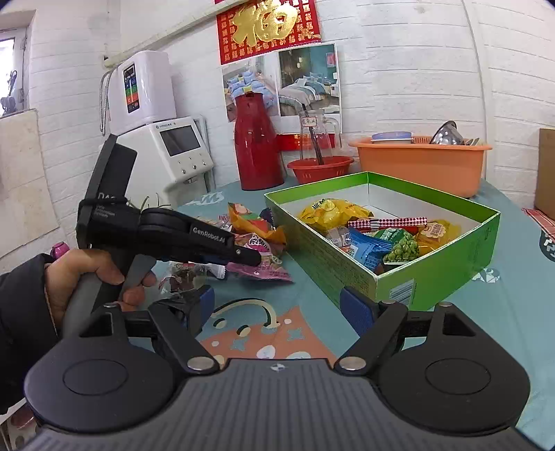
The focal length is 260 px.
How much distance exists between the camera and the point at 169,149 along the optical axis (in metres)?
0.76

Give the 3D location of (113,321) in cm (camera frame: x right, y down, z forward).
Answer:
(-5.4, 3.1, 6.8)

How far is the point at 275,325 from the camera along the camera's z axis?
0.23 meters

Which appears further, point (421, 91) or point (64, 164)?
point (64, 164)

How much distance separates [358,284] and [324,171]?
478 millimetres

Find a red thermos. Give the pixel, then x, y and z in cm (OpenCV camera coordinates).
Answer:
(258, 146), at (-5.9, -23.0, 71.9)

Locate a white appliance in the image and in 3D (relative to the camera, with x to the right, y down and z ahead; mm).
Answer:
(173, 153), at (-348, -240, 779)

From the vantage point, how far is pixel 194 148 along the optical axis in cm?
86.5

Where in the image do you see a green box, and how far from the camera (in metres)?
(451, 257), 0.194 metres

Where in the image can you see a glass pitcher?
(308, 138)

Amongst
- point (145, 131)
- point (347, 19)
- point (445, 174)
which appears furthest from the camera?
point (145, 131)

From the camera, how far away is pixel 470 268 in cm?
22.1

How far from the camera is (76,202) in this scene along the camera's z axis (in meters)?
0.86

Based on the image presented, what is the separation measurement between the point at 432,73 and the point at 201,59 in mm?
791

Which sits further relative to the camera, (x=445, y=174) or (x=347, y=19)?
(x=347, y=19)

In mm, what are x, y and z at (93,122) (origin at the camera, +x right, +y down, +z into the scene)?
(-845, -470, 880)

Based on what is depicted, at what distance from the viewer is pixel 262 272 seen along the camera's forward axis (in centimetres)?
28.4

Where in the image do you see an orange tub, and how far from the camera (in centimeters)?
[420,163], 44.4 centimeters

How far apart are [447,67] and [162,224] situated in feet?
2.59

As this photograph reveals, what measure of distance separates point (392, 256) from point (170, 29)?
110.0 centimetres

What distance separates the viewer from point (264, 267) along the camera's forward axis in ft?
0.94

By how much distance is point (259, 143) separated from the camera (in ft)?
2.35
